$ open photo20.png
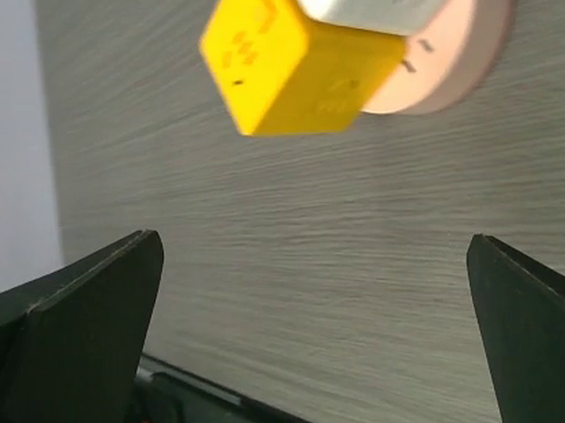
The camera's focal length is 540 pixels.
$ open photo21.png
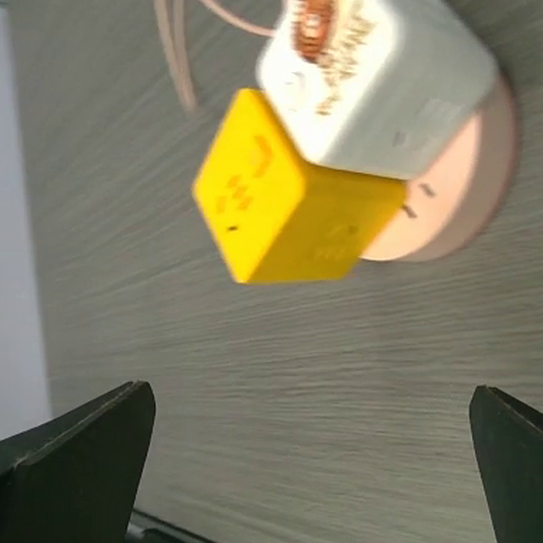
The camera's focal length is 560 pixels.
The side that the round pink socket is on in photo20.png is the right.
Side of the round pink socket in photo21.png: right.
